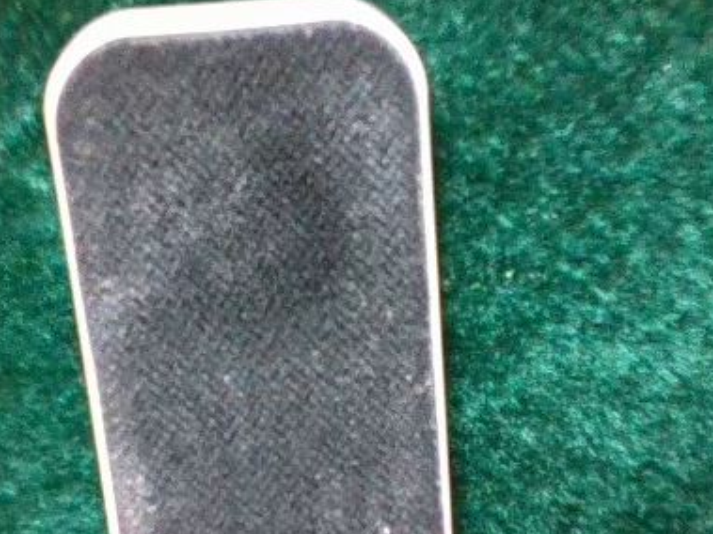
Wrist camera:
1. Is the camera closer to the spot at pixel <633, 198> than to the spot at pixel <358, 32>? (yes/no)
No
2. Is the camera closer to the spot at pixel <546, 465> than to the spot at pixel <311, 504>? (yes/no)
No
3. Please report the distance between the lens and the eraser at pixel <253, 343>. Report lengths in m.
Around 0.172 m.
4. Estimate the distance from the camera to the spot at pixel <106, 382>. Report lengths in m.
0.171 m from the camera.
